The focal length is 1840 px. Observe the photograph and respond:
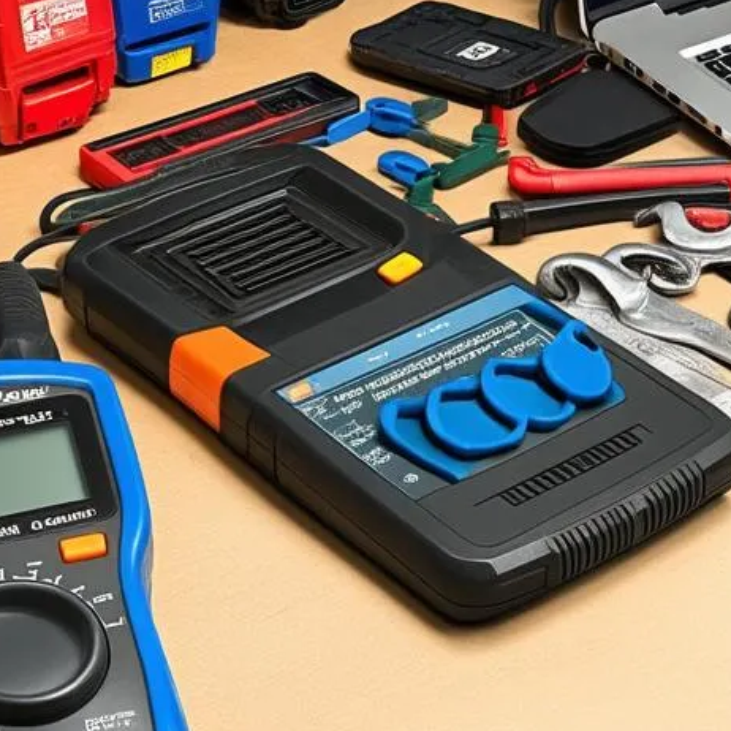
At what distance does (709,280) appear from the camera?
3.14 ft

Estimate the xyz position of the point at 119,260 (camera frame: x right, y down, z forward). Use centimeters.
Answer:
(-12, -5, 90)

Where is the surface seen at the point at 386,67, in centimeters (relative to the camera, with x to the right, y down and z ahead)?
(1, -18, 114)

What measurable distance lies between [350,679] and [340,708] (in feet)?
0.05

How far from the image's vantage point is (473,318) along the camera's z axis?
0.84m

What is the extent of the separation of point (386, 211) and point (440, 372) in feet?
0.42

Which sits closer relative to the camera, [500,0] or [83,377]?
[83,377]

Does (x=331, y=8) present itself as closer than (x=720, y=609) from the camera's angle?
No

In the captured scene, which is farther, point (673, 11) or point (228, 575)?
point (673, 11)

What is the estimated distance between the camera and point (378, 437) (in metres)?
0.79

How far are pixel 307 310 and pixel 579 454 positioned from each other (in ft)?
0.53

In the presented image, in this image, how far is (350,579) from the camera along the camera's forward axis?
2.55ft

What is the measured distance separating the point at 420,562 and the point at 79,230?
35cm

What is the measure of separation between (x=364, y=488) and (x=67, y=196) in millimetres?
343

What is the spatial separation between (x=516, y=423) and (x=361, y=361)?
0.08 meters

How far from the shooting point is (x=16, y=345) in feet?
2.72

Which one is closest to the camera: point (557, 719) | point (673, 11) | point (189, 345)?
point (557, 719)

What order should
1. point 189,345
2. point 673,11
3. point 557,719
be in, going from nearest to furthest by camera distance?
point 557,719 < point 189,345 < point 673,11

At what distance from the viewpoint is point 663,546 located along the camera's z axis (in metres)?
0.79

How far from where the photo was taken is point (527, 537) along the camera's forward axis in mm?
733

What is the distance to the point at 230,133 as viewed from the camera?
1071mm

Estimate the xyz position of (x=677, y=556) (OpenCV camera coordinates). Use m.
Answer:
(0.13, 0.08, 0.78)

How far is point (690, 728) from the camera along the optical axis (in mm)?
697
